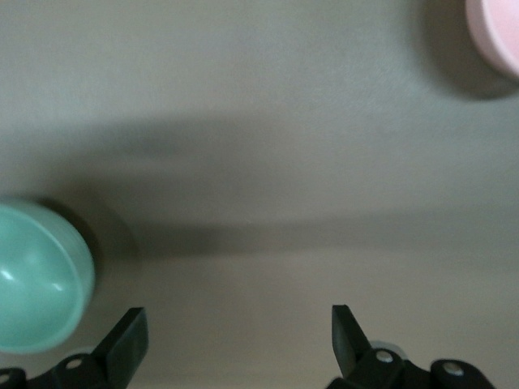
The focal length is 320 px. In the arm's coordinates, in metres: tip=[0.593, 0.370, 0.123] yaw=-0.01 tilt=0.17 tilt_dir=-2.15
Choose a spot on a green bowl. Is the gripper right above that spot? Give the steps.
Green bowl: pixel (47, 275)
Going straight down, the gripper lands at: (261, 226)
Error right in the picture ≈ -0.195 m
Error up in the picture ≈ -0.043 m
Picture right, in the arm's axes = (cos(yaw), sin(yaw)) = (cos(-0.01), sin(-0.01)) = (1.000, -0.010)
Picture up, in the arm's axes = (-sin(yaw), cos(yaw)) = (0.010, 1.000)
Move = error right · picture right + error up · picture up = -0.195 · (1.000, -0.010) + (-0.043) · (0.010, 1.000) = (-0.195, -0.041) m
New position = tip + move = (0.593, 0.370) + (-0.195, -0.041) = (0.398, 0.329) m
Length of the move = √((-0.195)² + (-0.041)²) = 0.199 m
Lined up (within 0.02 m)? 0.199 ≥ 0.02, so no
